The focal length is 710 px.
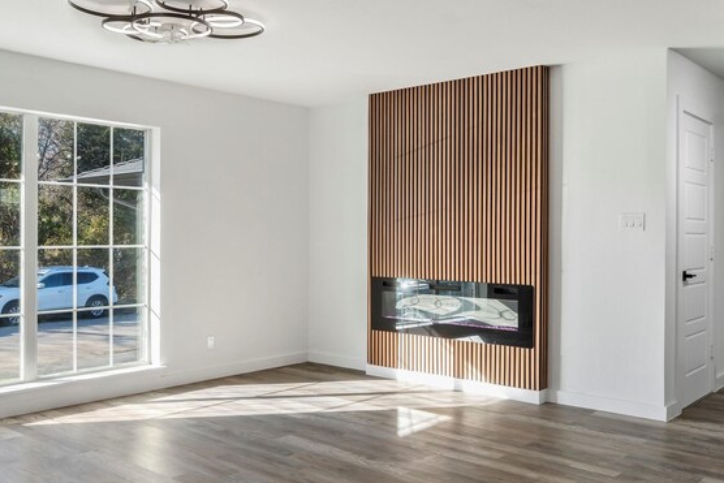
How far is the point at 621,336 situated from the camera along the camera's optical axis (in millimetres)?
5321

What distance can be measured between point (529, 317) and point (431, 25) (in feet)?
8.24

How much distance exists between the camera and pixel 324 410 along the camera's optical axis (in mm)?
5373

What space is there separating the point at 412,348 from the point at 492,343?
2.79ft

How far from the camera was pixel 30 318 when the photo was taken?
17.6 feet

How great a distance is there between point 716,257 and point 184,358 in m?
4.81

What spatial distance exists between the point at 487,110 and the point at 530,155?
56cm

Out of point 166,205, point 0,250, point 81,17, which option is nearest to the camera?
point 81,17

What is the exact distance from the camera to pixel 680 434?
15.7 ft

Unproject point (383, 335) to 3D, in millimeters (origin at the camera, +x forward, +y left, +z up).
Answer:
(6674, -202, -884)

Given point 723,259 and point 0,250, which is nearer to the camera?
point 0,250

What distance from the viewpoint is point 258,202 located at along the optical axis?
6944 millimetres

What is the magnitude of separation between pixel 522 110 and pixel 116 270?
11.9 ft

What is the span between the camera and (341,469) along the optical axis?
405 centimetres

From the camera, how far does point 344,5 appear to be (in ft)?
13.2

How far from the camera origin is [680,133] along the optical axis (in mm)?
5350

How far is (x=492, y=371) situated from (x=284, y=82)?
9.97ft

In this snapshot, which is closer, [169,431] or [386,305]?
[169,431]

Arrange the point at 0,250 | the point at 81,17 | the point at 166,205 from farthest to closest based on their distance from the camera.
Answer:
the point at 166,205, the point at 0,250, the point at 81,17

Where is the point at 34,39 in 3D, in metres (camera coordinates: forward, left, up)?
(4.76, 2.24, 1.38)

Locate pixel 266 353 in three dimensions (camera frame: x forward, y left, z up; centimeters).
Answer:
(704, 96, -112)

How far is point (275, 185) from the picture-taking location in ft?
23.3

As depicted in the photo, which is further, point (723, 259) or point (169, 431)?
point (723, 259)
